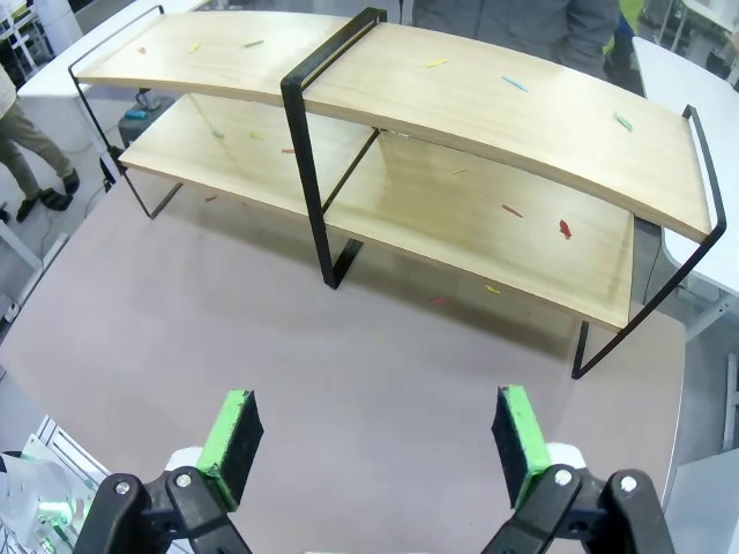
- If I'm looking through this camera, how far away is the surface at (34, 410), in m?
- 1.302 m
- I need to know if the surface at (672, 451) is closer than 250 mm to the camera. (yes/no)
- no
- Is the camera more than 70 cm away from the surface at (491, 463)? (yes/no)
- no
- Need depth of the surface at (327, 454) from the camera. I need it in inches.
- 20.5 in
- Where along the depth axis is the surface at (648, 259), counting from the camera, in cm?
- 153.3 cm
